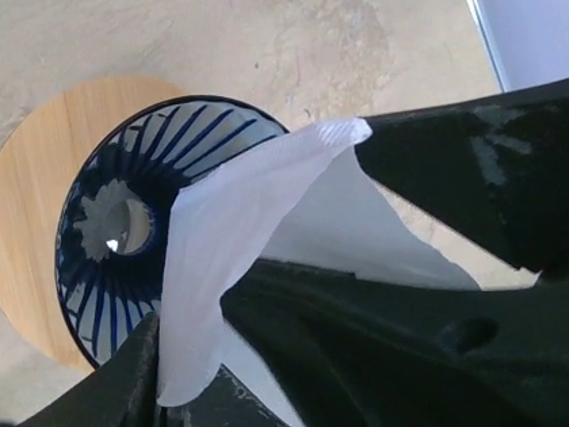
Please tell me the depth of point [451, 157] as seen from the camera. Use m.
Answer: 0.187
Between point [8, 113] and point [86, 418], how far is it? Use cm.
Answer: 29.5
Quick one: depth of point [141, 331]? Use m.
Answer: 0.120
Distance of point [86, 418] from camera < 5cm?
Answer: No.
